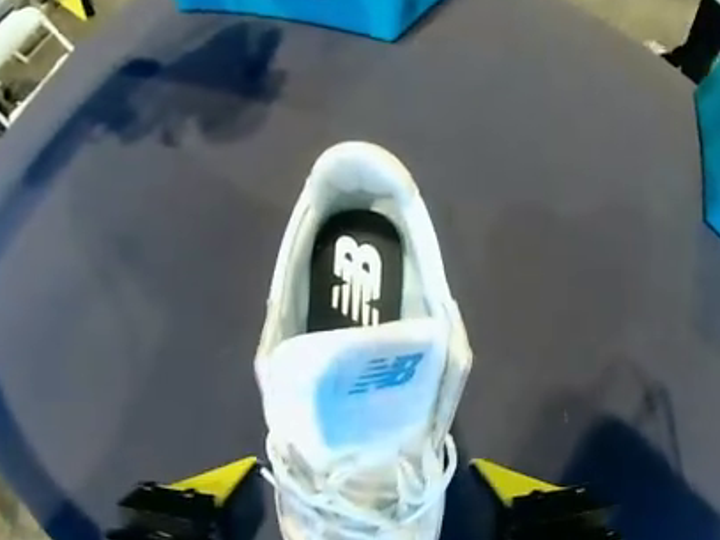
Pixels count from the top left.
The surface at (301, 172) or the surface at (589, 314), farther from camera?
A: the surface at (589, 314)
B: the surface at (301, 172)
B
Which of the black insole at (352, 273) and the surface at (501, 163) is at the greater distance from the camera?
A: the black insole at (352, 273)
B: the surface at (501, 163)
B
By how much does the camera's distance to the surface at (199, 103) exceed its distance to the surface at (57, 439)?
A: 1.2 inches
B: 0.7 inches
C: 2.4 inches
D: 4.5 inches
D
The surface at (301, 172) to the black insole at (352, 273), how far?
A: 14.9 inches
B: 8.6 inches
C: 4.9 inches
C
